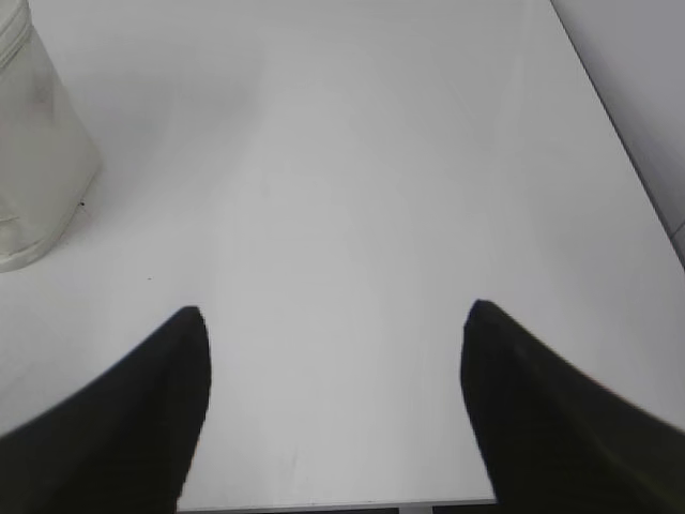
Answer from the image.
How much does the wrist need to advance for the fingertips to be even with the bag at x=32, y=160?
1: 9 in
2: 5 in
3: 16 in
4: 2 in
1
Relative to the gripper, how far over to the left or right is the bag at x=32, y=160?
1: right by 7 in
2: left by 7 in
2
